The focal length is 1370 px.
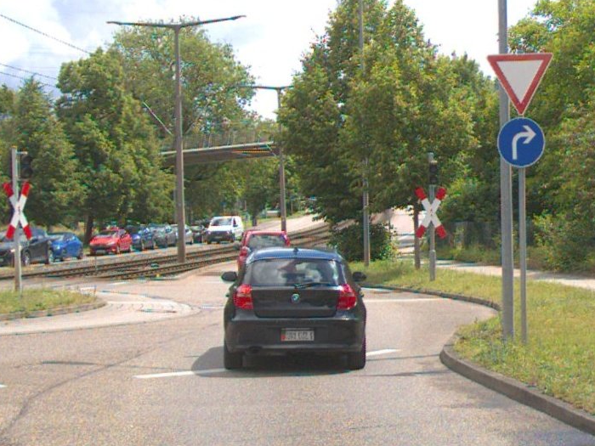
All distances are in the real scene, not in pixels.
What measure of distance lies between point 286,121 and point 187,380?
3163cm

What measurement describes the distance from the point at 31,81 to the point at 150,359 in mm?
65428

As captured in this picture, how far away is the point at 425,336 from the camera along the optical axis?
2144 cm

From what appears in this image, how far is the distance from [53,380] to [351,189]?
105 feet

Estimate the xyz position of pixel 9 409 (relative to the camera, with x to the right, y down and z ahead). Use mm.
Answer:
(-2709, 1700, 13503)

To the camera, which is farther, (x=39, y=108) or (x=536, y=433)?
(x=39, y=108)

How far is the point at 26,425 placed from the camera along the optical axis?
1239 centimetres

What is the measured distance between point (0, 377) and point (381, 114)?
76.1 ft

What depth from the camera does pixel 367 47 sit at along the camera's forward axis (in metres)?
48.1

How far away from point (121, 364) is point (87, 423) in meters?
5.29

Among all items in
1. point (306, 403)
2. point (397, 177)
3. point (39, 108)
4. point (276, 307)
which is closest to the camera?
point (306, 403)

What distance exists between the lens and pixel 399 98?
38.0 m

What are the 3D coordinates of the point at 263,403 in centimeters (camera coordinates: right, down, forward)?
(-33, 169, 1362)

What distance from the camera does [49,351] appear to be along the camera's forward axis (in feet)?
63.5

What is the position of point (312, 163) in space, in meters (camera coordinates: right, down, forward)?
(0.55, -2.00, 48.83)

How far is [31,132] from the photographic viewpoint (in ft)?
264

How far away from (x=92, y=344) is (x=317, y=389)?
6.88 metres

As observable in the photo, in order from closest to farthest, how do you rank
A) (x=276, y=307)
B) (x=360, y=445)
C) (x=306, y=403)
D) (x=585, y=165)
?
(x=360, y=445) < (x=306, y=403) < (x=276, y=307) < (x=585, y=165)

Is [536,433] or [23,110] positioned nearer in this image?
[536,433]

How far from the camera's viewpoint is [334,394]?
46.8 feet

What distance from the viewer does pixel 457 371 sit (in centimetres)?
1613

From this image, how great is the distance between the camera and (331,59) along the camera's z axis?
157 ft

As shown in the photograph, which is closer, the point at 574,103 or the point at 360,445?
the point at 360,445
